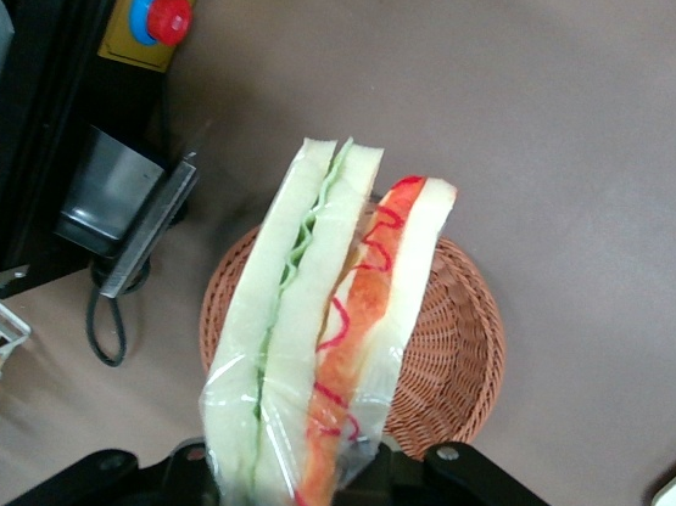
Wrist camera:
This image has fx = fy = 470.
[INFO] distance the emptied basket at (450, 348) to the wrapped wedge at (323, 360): 39 centimetres.
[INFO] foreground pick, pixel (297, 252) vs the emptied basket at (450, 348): Pixel (297, 252).
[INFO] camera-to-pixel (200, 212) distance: 50 centimetres.
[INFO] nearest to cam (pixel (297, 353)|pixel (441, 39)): Pixel (297, 353).
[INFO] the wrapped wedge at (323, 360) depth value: 11 centimetres.
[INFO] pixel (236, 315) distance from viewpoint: 12 centimetres.
